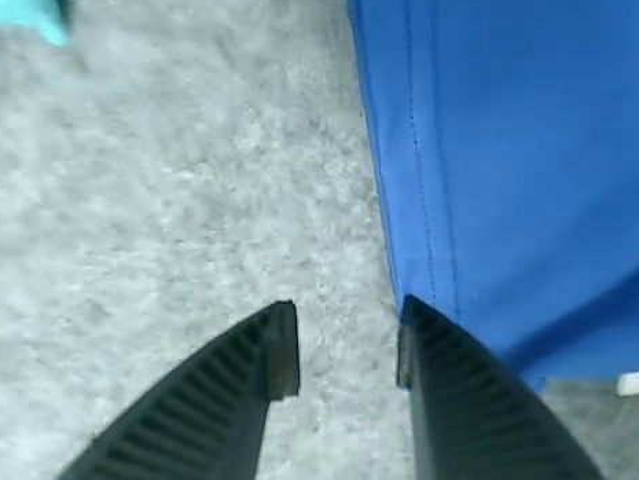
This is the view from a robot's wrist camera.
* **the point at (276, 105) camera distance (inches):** 6.9
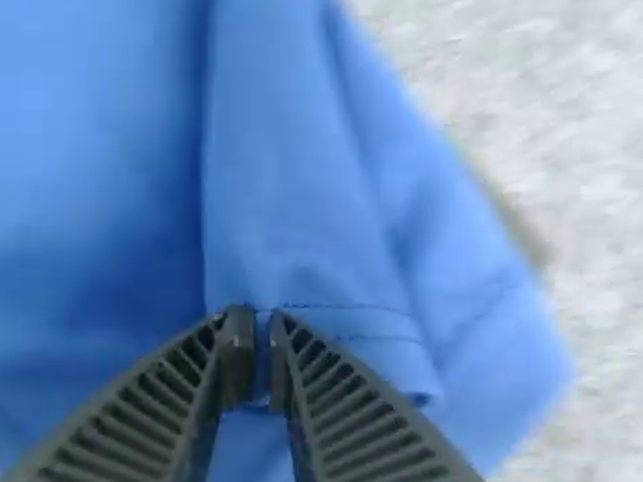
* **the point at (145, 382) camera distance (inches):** 4.1
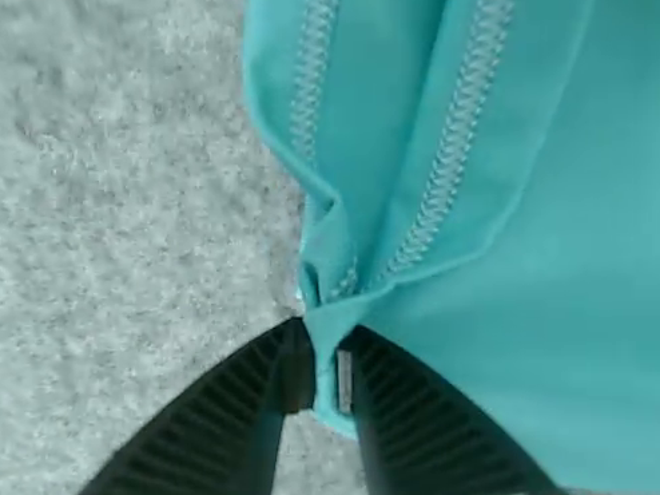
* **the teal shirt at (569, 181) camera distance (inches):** 5.6
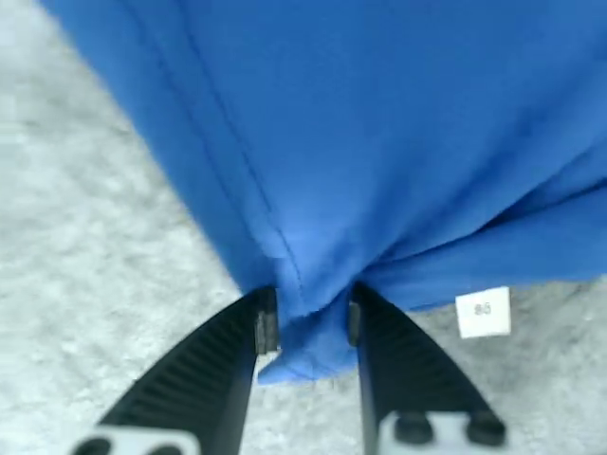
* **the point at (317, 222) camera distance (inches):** 4.4
